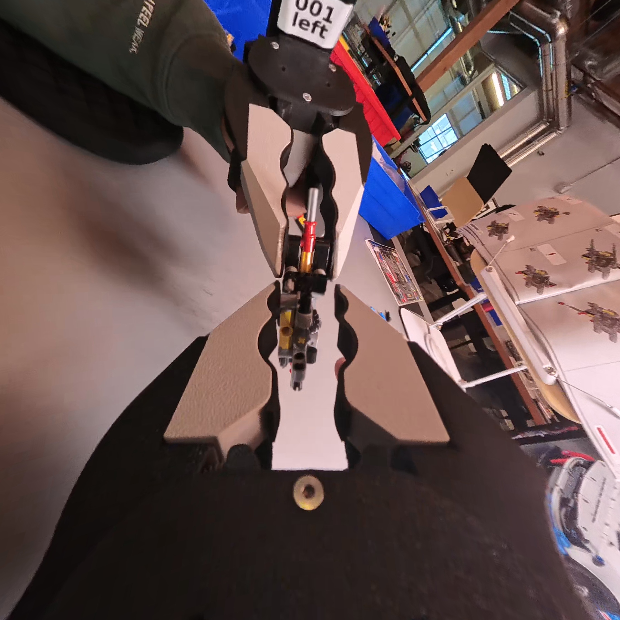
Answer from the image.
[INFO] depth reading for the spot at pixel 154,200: 22.0 cm
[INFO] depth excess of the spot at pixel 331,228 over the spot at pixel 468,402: 7.7 cm
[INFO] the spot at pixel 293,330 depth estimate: 13.6 cm
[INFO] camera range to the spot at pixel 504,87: 455.1 cm
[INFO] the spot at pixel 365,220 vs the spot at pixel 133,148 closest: the spot at pixel 133,148
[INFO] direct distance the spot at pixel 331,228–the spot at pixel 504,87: 676.7 cm
